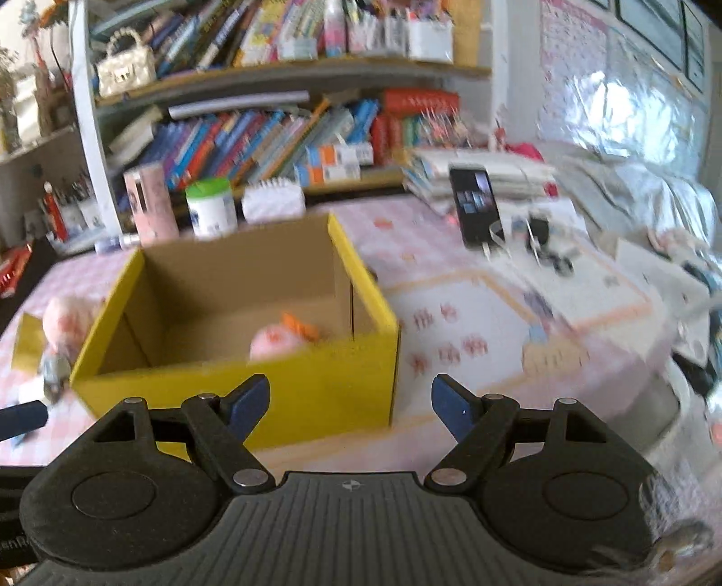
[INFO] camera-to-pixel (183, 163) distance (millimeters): 667
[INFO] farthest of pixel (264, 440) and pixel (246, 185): pixel (246, 185)
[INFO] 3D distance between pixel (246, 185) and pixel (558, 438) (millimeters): 806
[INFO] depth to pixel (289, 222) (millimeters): 383
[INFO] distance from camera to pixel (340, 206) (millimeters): 722
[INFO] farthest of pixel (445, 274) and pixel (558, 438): pixel (445, 274)
